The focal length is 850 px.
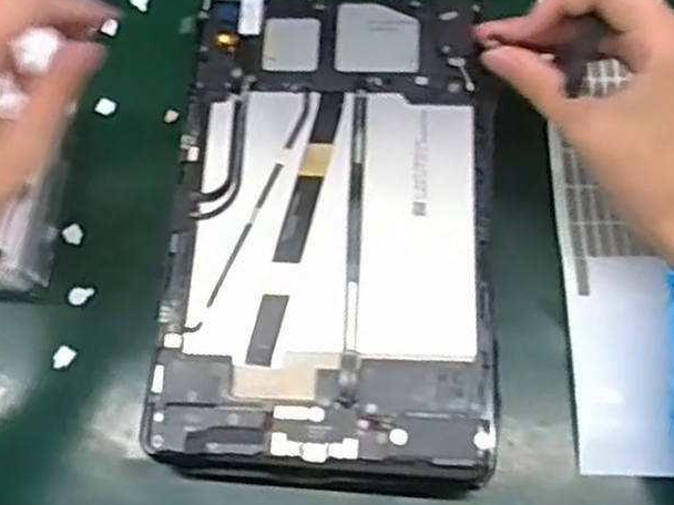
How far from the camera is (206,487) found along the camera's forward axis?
399mm

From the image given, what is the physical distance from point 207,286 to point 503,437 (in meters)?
0.158

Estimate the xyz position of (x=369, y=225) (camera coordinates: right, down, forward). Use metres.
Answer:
(0.015, -0.013, 0.399)

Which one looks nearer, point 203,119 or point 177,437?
point 177,437

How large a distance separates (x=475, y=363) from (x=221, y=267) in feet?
0.411

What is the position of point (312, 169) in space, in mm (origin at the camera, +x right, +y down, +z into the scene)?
(-12, -40, 411)

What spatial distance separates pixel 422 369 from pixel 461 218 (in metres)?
0.075

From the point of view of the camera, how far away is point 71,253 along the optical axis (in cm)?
45.0

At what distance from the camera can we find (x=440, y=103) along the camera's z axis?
1.375 feet

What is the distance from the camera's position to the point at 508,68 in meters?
0.390

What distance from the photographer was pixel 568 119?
0.373 meters

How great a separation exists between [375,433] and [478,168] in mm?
135

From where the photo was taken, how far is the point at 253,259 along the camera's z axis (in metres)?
0.398

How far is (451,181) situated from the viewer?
40.4 centimetres

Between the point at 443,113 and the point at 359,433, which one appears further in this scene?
the point at 443,113

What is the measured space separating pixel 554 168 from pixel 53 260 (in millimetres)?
269

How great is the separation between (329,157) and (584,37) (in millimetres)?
129

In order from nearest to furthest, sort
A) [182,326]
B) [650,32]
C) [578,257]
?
[650,32], [182,326], [578,257]

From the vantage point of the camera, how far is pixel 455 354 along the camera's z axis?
1.223 feet

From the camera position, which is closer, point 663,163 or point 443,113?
point 663,163

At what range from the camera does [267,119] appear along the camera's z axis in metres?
0.422

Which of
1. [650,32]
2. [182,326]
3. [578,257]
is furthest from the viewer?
[578,257]

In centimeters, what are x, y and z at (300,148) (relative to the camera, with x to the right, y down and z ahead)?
(-1.8, -5.1, 41.5)
